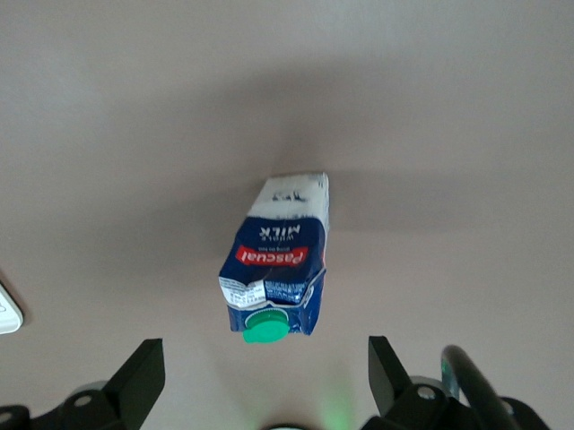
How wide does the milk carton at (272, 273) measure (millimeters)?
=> Approximately 76 mm.
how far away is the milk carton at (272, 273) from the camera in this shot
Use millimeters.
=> Approximately 252 mm.
